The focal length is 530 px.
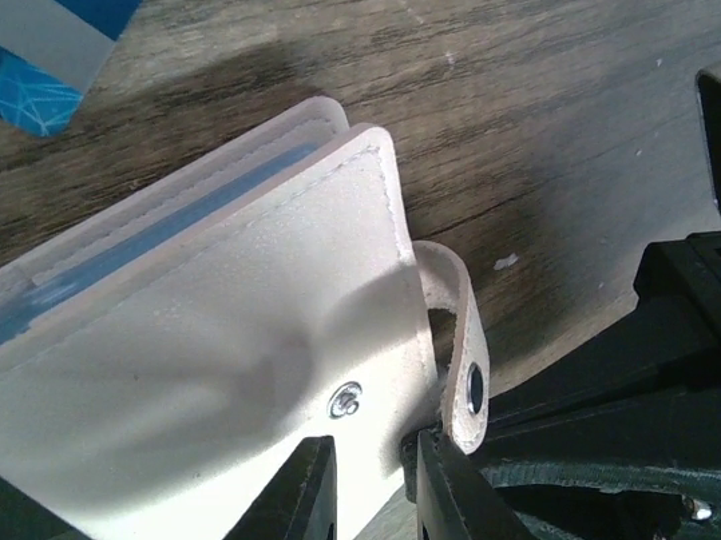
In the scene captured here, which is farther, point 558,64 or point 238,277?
point 558,64

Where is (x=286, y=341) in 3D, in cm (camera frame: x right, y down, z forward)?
(-1.1, 1.1, 7.9)

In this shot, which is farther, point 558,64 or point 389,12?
point 558,64

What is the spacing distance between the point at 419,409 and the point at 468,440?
0.025 metres

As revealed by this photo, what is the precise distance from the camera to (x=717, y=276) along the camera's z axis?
129mm

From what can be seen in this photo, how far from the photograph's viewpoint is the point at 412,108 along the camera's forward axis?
0.109 metres

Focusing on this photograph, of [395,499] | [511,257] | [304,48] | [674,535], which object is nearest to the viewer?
[304,48]

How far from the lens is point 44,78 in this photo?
7.2 centimetres

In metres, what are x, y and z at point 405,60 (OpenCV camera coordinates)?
(0.009, -0.041, 0.103)

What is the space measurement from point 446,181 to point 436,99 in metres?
0.020

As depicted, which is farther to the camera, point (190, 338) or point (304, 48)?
point (304, 48)

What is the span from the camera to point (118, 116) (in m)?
0.079

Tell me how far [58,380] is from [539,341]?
155 mm

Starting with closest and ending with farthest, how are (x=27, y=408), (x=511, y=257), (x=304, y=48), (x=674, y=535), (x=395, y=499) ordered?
(x=27, y=408) < (x=304, y=48) < (x=674, y=535) < (x=511, y=257) < (x=395, y=499)

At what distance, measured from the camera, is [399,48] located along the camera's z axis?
0.331 ft

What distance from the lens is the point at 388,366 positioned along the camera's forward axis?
0.342 ft

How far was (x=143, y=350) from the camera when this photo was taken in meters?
0.067

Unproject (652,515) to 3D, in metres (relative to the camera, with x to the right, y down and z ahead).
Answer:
(0.071, 0.060, 0.124)

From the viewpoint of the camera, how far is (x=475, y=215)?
0.441ft

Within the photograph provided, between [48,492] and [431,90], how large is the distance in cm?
9.7

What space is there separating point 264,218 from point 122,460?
4.0 centimetres

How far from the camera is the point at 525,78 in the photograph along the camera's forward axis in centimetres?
12.3

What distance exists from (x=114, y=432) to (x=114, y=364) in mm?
12
